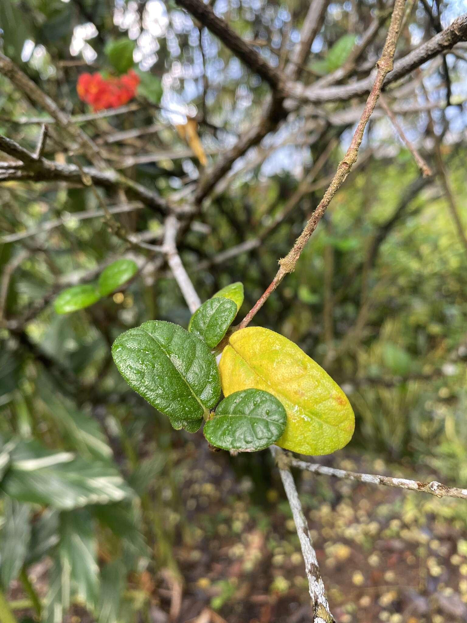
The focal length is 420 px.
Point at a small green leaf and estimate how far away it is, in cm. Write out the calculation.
Position in the image: (169, 371)
Edge pixels: (128, 330), (208, 410)
Size in the image = √((208 - 128)² + (410 - 330)²) = 113 px
Physical size ≈ 3.9 cm
Distance from the camera = focal length × physical size / size in the image = 420 × 3.9 / 113 = 14.5 cm
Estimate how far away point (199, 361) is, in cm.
14.7
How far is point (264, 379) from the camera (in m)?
0.140
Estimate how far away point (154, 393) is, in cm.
13.9
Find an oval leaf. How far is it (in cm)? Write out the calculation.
Position in the image: (290, 387)
Edge pixels: (231, 335), (347, 442)
Size in the image = √((347 - 231)² + (442 - 335)²) = 158 px
Physical size ≈ 5.1 cm
Distance from the camera = focal length × physical size / size in the image = 420 × 5.1 / 158 = 13.6 cm
